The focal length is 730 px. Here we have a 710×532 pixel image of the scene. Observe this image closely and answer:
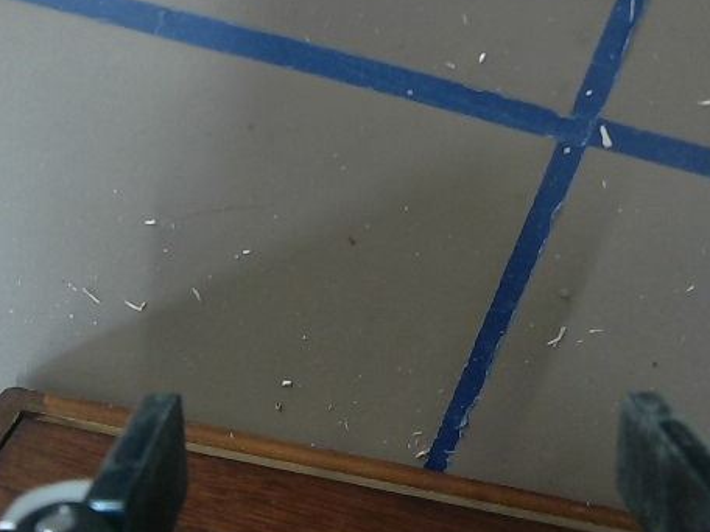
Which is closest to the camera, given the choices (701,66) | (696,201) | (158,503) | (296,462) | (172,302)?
(158,503)

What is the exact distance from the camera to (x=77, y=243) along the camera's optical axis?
269mm

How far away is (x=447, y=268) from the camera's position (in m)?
0.266

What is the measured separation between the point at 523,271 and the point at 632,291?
0.040 m

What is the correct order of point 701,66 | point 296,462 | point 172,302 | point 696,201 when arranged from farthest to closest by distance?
point 296,462 > point 172,302 > point 696,201 > point 701,66

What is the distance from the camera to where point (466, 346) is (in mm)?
282

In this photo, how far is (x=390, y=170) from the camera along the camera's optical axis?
0.248 meters

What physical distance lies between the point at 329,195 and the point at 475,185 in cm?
5.1

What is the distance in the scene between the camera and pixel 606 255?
26.0 cm

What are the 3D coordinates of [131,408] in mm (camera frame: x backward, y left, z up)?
(-305, 93, -59)

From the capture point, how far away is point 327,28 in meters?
0.227

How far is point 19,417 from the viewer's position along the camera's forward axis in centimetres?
28.7

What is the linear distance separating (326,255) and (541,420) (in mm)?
113

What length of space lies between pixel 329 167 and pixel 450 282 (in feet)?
0.205

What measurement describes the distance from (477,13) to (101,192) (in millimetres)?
143

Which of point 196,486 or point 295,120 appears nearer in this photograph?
point 295,120

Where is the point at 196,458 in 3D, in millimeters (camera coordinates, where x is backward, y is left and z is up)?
(-291, 62, -76)

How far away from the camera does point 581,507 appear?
315mm

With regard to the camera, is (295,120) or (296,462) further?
(296,462)

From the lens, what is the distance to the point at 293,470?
0.301 m

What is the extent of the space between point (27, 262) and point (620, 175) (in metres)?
0.218

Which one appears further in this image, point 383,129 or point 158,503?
point 383,129

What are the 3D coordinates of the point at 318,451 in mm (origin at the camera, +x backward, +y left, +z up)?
(-308, 15, -77)
